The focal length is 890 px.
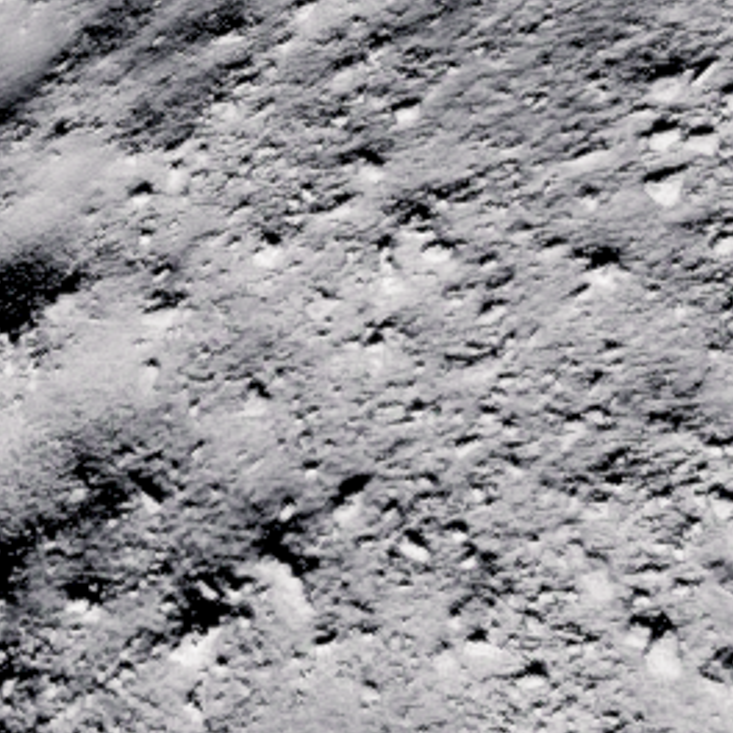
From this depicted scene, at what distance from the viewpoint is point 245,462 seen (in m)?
2.20

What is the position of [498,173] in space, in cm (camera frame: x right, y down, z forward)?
(30, -48, 226)

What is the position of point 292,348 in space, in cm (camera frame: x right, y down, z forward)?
(-20, -5, 230)

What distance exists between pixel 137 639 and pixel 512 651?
881mm

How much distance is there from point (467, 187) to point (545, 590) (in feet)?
3.26

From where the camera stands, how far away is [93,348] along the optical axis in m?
2.63

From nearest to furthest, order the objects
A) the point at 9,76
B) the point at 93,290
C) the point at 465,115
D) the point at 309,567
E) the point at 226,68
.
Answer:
1. the point at 309,567
2. the point at 465,115
3. the point at 93,290
4. the point at 226,68
5. the point at 9,76

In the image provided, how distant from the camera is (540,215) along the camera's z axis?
7.07 ft

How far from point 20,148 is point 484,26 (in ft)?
6.31

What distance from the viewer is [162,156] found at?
2.91 m

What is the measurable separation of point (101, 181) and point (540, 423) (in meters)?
1.84

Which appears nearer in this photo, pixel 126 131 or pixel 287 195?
pixel 287 195

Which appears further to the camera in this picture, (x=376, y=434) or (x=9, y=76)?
(x=9, y=76)

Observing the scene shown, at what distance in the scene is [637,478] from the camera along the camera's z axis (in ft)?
5.94

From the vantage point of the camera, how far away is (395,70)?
2584mm

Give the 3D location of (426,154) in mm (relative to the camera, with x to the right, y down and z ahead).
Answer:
(142, -568, 2391)

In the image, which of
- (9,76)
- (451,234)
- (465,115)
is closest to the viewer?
(451,234)

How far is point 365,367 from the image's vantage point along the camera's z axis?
85.6 inches

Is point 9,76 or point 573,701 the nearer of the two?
point 573,701

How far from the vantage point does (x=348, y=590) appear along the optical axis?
195 centimetres

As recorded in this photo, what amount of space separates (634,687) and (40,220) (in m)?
2.40

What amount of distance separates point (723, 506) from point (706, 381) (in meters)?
0.24

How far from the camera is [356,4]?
2801mm
